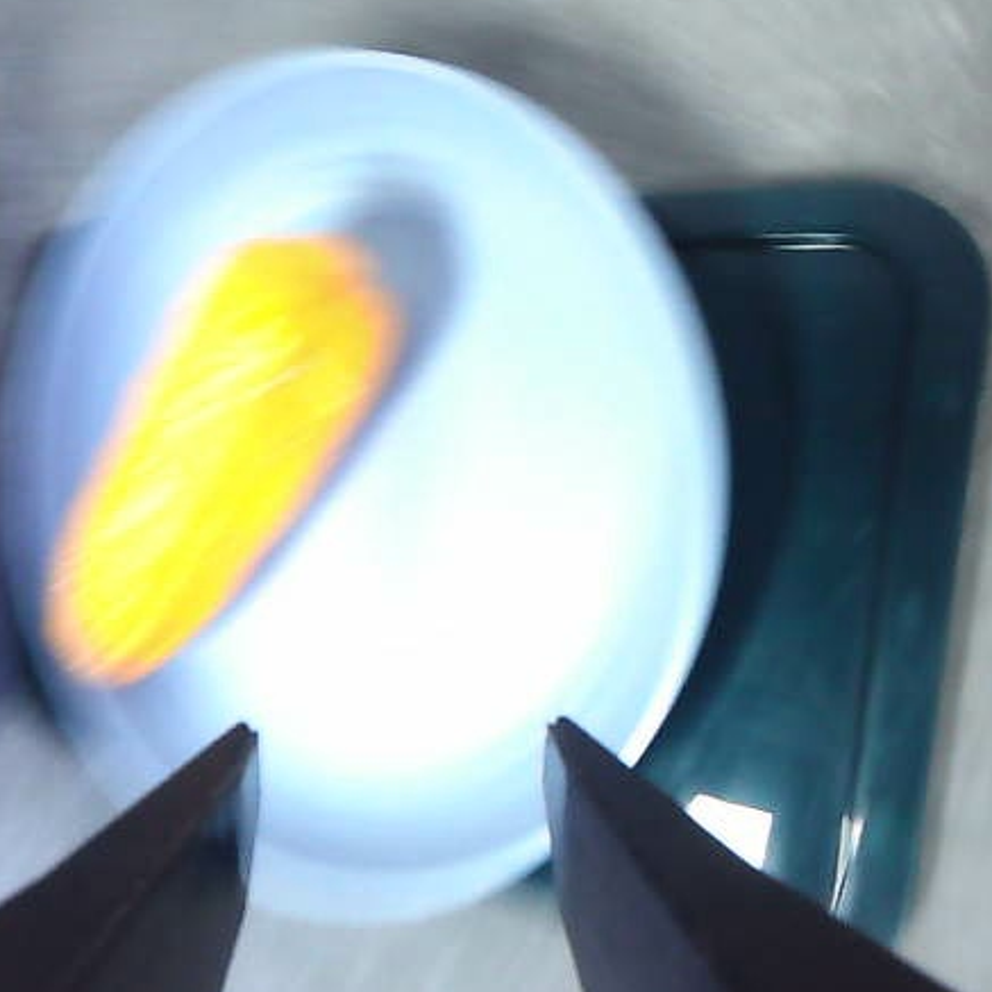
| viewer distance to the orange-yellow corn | 223mm |
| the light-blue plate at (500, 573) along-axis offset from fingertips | 109mm |
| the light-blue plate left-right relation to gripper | right |
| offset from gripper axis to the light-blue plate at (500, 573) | 22mm to the right, 27mm down |
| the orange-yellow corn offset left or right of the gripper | 37mm to the left |
